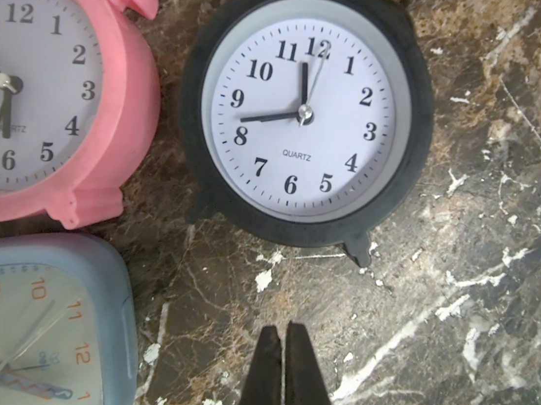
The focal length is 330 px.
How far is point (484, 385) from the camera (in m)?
0.173
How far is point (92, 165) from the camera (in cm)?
12.4
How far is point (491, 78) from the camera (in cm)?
17.9
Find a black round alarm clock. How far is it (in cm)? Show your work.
Location: (308, 99)
Endpoints: (185, 66), (430, 141)
Size in pixels = √((430 - 185)² + (141 - 66)²) = 256 px
Actual size ≈ 10.1 cm
Distance from the camera = focal length × actual size / size in pixels = 330 × 10.1 / 256 = 13.0 cm
